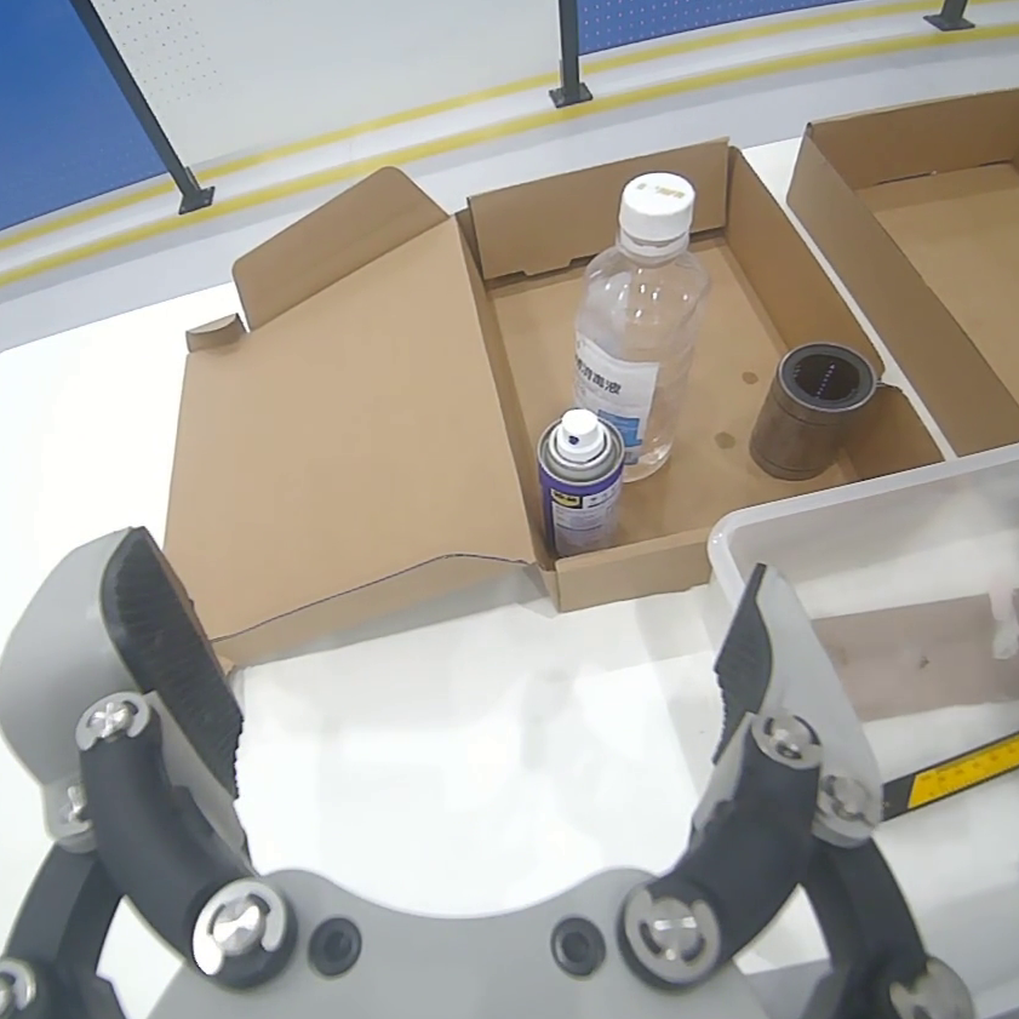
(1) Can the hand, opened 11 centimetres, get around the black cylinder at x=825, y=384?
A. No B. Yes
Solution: B. Yes
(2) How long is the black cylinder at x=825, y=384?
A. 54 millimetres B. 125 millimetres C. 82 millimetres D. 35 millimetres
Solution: C. 82 millimetres
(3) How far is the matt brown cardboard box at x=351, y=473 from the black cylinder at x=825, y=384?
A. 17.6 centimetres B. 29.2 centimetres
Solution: B. 29.2 centimetres
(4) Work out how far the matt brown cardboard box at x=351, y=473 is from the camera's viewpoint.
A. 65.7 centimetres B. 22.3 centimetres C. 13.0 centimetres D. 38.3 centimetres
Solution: D. 38.3 centimetres
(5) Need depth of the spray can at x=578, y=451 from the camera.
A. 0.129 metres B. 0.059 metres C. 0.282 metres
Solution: C. 0.282 metres
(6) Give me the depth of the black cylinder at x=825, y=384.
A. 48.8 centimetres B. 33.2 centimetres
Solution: B. 33.2 centimetres
